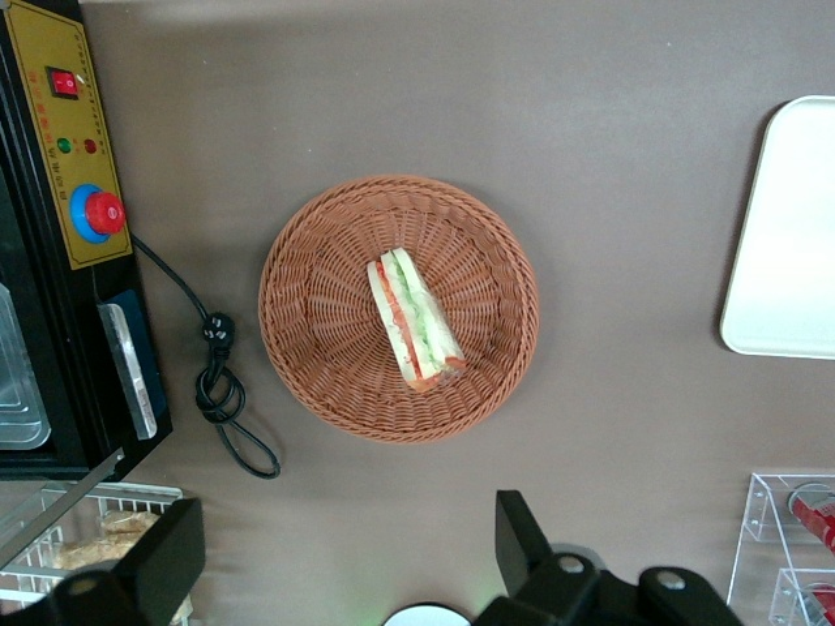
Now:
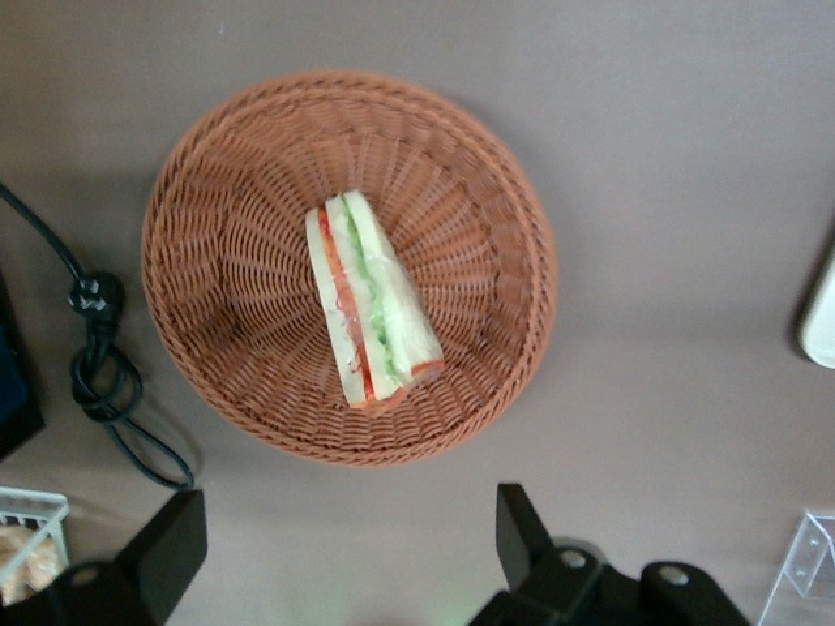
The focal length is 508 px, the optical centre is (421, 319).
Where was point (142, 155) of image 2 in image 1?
[254, 232]
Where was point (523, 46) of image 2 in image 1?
[506, 149]
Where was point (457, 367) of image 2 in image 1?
[475, 368]
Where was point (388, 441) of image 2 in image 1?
[427, 424]
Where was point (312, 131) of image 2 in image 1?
[370, 210]
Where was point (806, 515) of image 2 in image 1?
[753, 475]
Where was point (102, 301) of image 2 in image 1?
[223, 332]
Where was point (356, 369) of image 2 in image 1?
[409, 361]
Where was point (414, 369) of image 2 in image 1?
[446, 359]
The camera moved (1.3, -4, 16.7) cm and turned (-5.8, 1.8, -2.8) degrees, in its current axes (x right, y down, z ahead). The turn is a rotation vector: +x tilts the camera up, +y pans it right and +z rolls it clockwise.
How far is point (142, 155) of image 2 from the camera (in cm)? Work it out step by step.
In image 1: (254, 232)
Lens distortion: small
With the camera's turn undone = (254, 232) rotated by (5.8, -1.8, 2.8) degrees = (238, 168)
Shift in x = 238 - 142 = 96 px
Pixels from centre = 238 - 421 = -183 px
Depth = (focal length * move right - pixels from centre * move ahead) / shift = (508 * 1.3 - (-183) * 16.7) / 96 = (660.4 - (-3056.1)) / 96 = 3716.5 / 96 = 38.7 cm
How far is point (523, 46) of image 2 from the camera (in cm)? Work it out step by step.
In image 1: (506, 149)
Lens distortion: small
With the camera's turn undone = (506, 149) rotated by (5.8, -1.8, 2.8) degrees = (502, 95)
Shift in y = 95 - 46 = 49 px
Pixels from centre = 95 - 319 = -224 px
Depth = (focal length * move down - pixels from centre * move ahead) / shift = (508 * (-4) - (-224) * 16.7) / 49 = (-2032 - (-3740.8)) / 49 = 1708.8 / 49 = 34.9 cm
